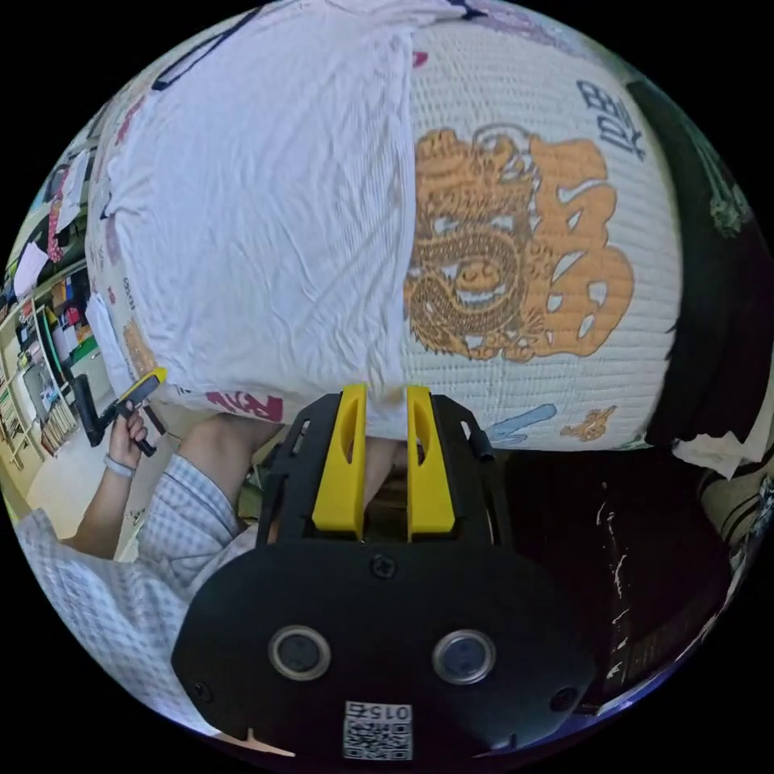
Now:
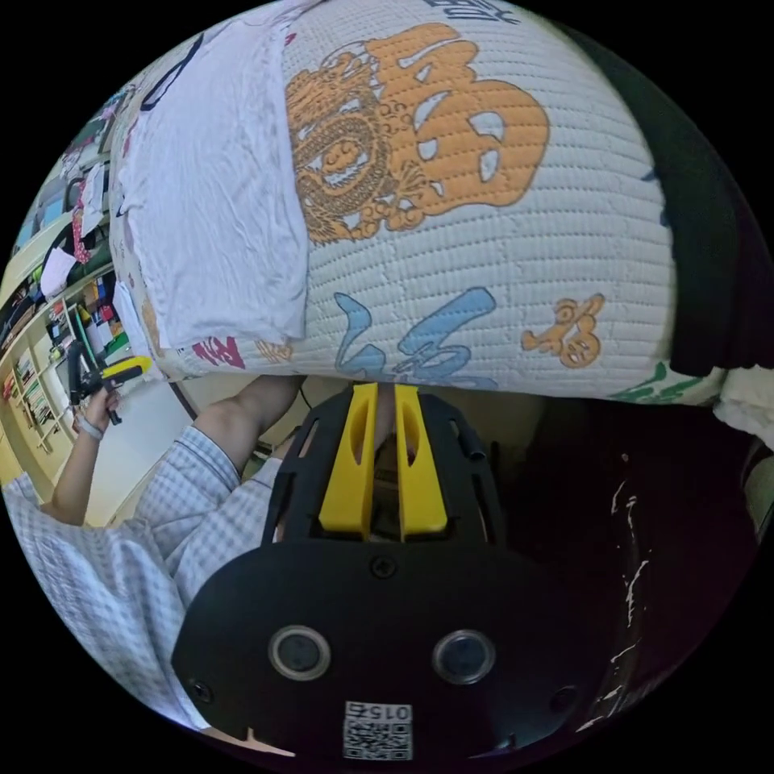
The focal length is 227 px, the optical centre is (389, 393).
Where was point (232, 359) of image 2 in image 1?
[266, 415]
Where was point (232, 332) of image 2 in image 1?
[279, 395]
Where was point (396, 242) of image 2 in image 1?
[506, 368]
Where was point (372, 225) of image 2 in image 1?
[490, 351]
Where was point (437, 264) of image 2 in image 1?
[530, 389]
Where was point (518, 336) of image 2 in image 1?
[560, 429]
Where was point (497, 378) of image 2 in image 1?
[532, 446]
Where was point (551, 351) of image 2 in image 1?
[576, 435]
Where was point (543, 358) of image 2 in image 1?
[570, 438]
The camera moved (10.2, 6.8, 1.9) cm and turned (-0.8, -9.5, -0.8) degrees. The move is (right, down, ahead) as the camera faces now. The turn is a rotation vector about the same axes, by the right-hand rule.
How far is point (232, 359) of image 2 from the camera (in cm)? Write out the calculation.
Same point in image 1: (266, 415)
Lens distortion: too large to triangulate
Depth ≈ 26.5 cm
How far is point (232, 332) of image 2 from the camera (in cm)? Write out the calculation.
Same point in image 1: (279, 395)
Lens distortion: too large to triangulate
Depth ≈ 21.6 cm
